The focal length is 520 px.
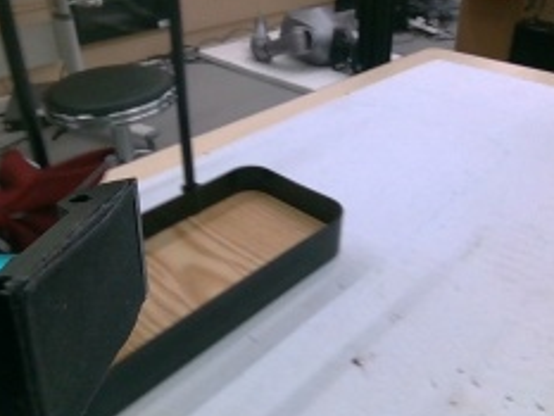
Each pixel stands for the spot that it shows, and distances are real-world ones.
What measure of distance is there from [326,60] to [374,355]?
7.654 feet

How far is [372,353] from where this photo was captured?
0.27 m

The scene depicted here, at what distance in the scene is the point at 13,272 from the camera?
6.5cm

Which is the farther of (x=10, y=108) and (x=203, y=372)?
(x=10, y=108)

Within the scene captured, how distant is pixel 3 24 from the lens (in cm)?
23.0

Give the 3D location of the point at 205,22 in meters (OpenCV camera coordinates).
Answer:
(-0.403, -1.057, 2.902)

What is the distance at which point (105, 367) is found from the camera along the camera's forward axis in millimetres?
83

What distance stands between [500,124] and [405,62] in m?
0.27

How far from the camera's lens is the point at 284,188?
0.37m

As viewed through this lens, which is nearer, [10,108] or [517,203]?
[517,203]

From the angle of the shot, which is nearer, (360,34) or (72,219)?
(72,219)

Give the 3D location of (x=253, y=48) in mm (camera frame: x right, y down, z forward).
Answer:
(-118, -810, 2586)

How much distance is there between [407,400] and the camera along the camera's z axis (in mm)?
244

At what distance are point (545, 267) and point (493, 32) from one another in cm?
209.9

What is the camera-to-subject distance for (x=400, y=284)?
311mm

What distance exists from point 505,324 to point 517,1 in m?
2.14

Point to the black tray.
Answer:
[279, 253]

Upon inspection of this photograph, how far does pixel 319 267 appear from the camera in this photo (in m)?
0.32
